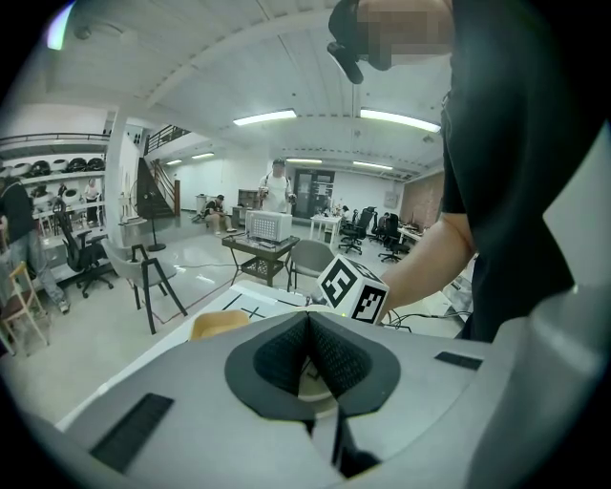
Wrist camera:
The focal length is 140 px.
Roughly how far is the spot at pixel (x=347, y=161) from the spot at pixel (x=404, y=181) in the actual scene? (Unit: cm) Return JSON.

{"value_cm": 264}

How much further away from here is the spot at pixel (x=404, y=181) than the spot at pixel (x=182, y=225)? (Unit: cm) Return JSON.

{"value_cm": 128}

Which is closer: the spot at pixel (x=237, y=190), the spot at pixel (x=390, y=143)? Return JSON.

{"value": "spot at pixel (x=390, y=143)"}

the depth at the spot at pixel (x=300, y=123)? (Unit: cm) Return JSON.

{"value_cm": 289}

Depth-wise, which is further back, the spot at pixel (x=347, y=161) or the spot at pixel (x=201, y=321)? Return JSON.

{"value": "spot at pixel (x=347, y=161)"}

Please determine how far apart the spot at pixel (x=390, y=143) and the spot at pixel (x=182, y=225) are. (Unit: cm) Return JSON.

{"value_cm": 663}

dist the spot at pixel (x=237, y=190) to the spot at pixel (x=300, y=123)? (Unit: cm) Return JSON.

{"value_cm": 300}

